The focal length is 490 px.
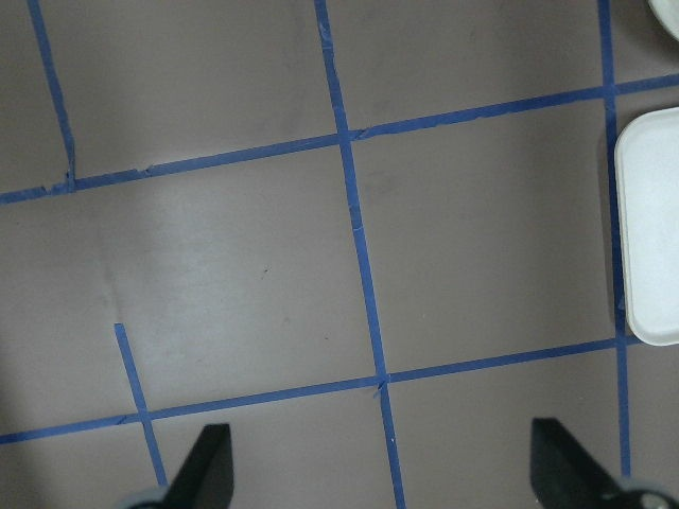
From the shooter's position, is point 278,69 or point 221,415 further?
point 221,415

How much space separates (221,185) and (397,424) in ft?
0.979

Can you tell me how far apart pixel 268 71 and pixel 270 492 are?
0.427m

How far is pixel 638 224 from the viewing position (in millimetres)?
461

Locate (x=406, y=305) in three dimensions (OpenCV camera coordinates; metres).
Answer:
(0.063, 0.050, 0.481)

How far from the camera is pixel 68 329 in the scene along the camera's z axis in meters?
0.486

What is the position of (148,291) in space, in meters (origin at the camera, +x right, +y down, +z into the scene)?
(-0.187, 0.035, 0.478)

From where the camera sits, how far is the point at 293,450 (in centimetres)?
51.6

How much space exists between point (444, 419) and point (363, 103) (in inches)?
12.75

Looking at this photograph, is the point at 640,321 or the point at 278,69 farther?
the point at 640,321

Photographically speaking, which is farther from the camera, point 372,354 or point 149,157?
point 372,354

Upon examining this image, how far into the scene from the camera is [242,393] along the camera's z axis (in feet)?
1.646

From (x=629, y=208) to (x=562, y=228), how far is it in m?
0.063

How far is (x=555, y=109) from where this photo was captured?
440 millimetres

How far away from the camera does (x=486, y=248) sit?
46.8cm

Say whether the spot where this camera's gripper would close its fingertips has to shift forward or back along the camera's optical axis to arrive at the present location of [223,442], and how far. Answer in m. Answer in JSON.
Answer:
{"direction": "back", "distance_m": 0.025}

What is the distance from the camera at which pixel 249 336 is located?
0.488 metres

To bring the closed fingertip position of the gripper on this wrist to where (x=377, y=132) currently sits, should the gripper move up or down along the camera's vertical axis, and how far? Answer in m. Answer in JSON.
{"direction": "up", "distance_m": 0.168}

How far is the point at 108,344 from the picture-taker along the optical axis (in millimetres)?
490

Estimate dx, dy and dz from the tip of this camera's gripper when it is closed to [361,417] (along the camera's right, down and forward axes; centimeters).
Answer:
(0.8, 11.0, 34.7)

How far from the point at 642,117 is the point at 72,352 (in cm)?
58.0

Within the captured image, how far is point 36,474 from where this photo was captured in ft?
1.718

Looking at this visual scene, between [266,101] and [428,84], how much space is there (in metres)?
0.144

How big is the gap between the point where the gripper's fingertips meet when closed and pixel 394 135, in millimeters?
332

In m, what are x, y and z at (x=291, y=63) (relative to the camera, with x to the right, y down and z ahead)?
(-0.044, -0.168, 0.432)
